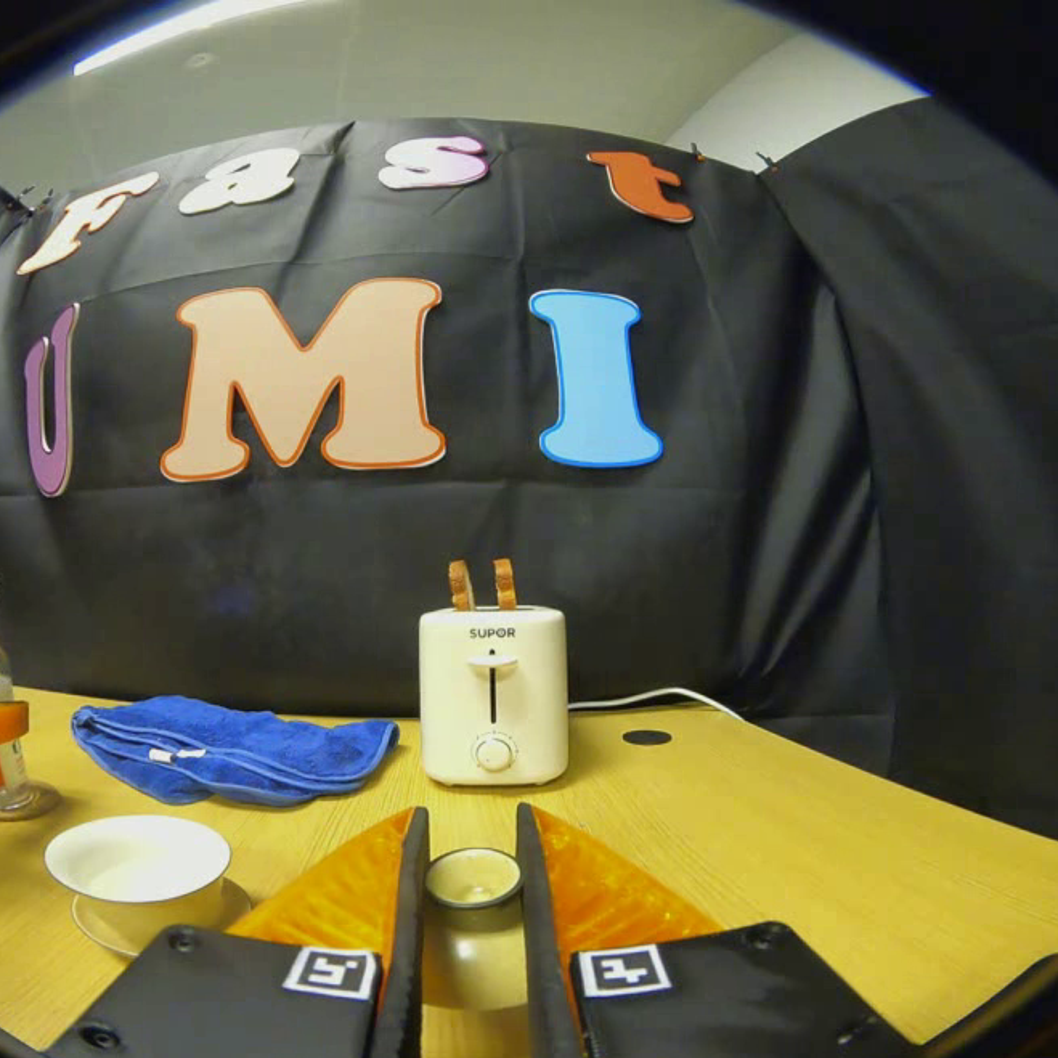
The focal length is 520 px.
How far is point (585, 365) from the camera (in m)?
0.659
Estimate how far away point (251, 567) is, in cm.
64.9
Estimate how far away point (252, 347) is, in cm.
60.4
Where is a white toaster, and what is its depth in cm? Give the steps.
Location: (495, 655)
Edge pixels: (419, 695), (565, 695)
Span in the image = 565 - 419 = 146 px
Actual span ~ 13.1 cm
Depth = focal length * actual span / span in the image = 520 * 13.1 / 146 = 46.7 cm
